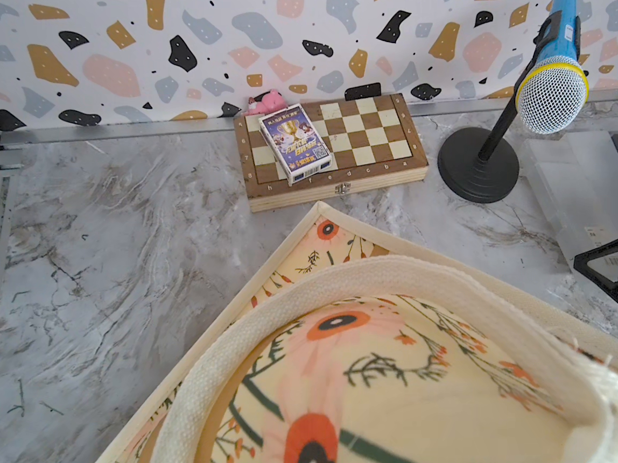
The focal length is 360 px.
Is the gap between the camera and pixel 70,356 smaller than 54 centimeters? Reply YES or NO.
YES
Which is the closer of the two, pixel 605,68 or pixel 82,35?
pixel 82,35
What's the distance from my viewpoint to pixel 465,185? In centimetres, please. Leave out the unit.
48.3
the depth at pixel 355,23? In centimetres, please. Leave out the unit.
48.0
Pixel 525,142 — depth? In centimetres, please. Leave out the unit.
53.4
